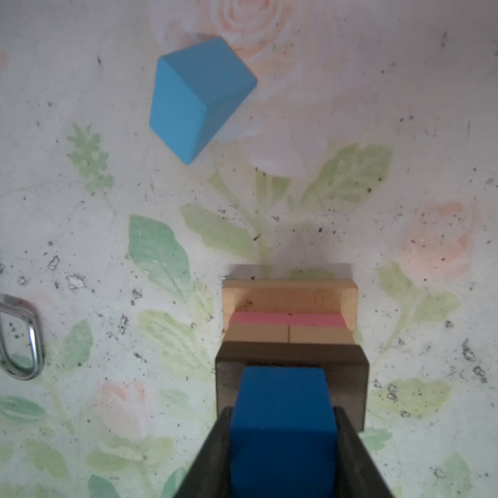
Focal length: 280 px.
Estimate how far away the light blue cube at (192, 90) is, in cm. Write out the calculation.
True size: about 5.5 cm
Opposite edges: (155, 132), (230, 47)
Apparent size = sqrt((230 - 155)^2 + (132 - 47)^2) = 113 px
Distance from the camera = focal length * true size / apparent size = 280 * 5.5 / 113 = 13.6 cm
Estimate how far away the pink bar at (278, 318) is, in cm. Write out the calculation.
True size: about 5.9 cm
Opposite edges: (231, 317), (344, 320)
Apparent size = sqrt((344 - 231)^2 + (320 - 317)^2) = 113 px
Distance from the camera = focal length * true size / apparent size = 280 * 5.9 / 113 = 14.6 cm
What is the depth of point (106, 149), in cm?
15.3
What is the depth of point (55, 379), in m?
0.18
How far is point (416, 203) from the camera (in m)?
0.15
